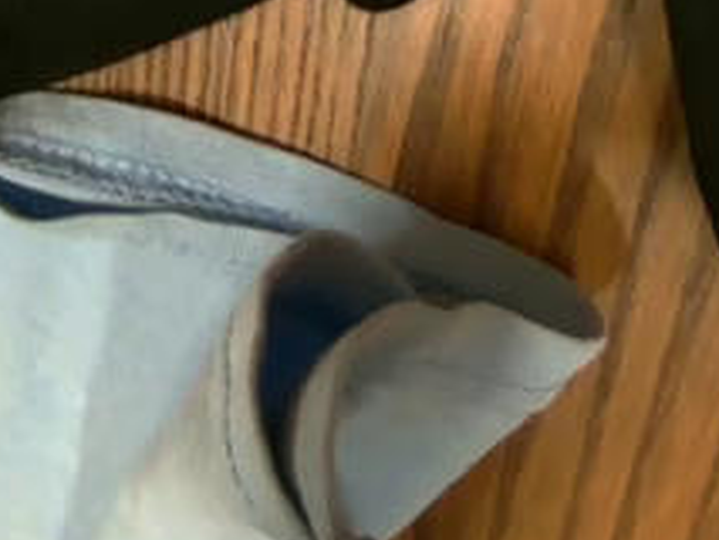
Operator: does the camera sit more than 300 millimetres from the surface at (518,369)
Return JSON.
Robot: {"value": false}
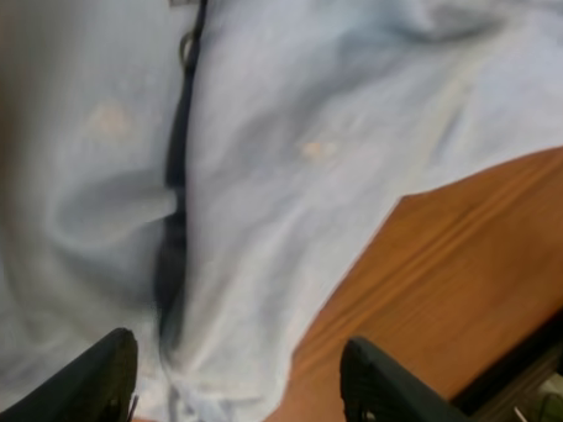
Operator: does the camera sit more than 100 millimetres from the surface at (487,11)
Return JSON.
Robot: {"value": true}
